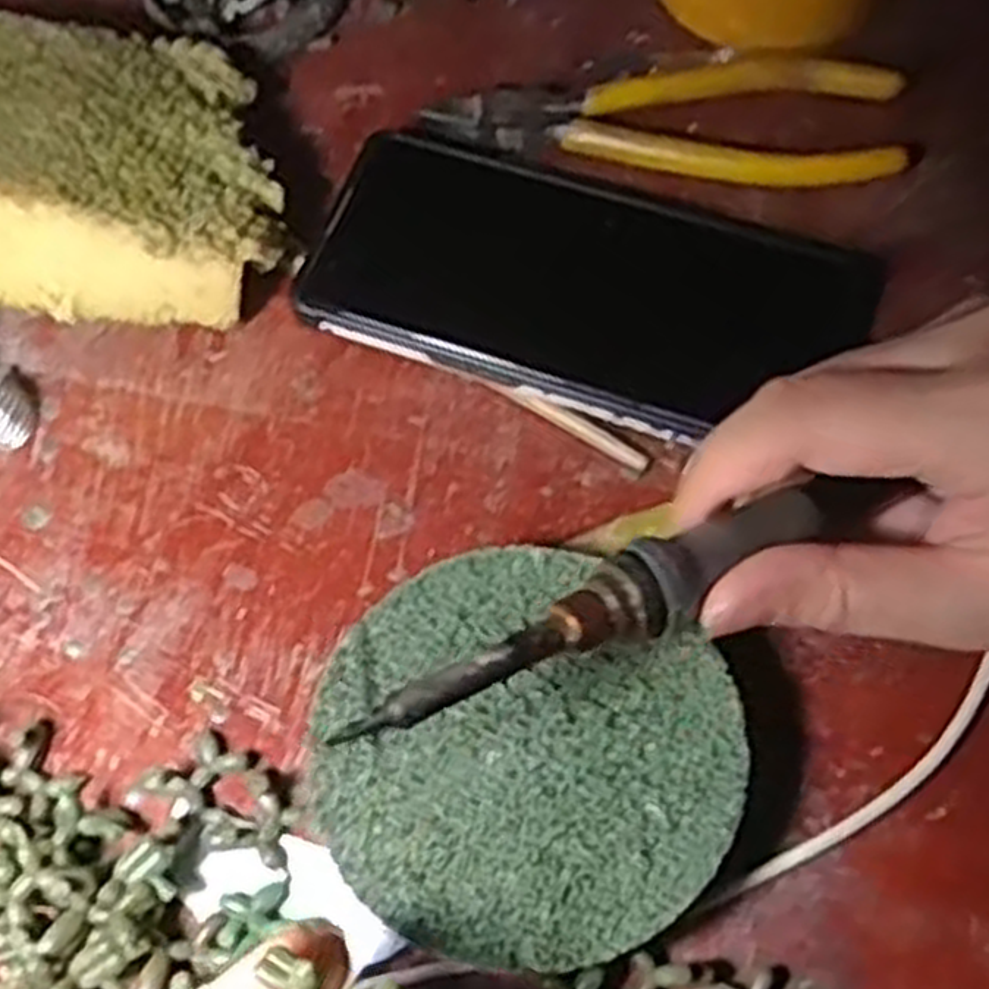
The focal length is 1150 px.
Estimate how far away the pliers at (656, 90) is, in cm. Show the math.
Edges: (441, 106), (888, 103)
Actual span across the line of sight ≈ 14.9 cm
Span in the image = sqrt((888 - 441)^2 + (106 - 103)^2) = 447 px
Depth = focal length * actual span / span in the image = 1150 * 14.9 / 447 = 38.3 cm
